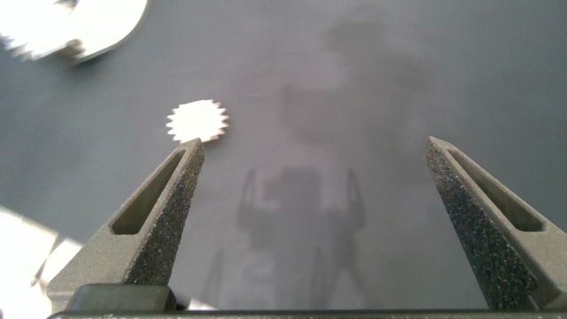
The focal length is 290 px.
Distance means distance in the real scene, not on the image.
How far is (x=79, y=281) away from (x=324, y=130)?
267 mm

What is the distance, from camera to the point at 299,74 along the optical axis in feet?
1.017

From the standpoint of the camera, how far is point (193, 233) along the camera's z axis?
1.019 ft

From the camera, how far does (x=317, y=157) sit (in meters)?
0.309

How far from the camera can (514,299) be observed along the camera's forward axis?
0.074 metres

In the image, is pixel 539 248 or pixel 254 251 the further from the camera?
pixel 254 251

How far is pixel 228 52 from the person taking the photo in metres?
0.312

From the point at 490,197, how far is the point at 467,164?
1.5 centimetres

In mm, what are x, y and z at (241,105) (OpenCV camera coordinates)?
(-50, -58, 311)

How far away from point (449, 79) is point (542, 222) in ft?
0.888

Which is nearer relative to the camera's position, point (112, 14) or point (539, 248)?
point (539, 248)

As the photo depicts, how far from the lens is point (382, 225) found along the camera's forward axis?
1.009 ft

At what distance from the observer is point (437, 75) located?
30.6 cm

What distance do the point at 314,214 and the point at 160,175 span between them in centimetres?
22.8

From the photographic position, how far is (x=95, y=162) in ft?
1.026

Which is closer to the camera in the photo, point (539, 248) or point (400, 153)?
point (539, 248)

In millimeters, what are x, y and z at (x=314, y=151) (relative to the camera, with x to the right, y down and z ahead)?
(29, -9, 309)

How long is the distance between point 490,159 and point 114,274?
35.2 centimetres

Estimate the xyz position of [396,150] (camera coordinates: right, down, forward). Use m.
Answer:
(0.117, -0.010, 0.308)

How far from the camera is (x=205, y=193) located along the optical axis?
1.020 feet

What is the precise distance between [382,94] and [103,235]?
291 mm
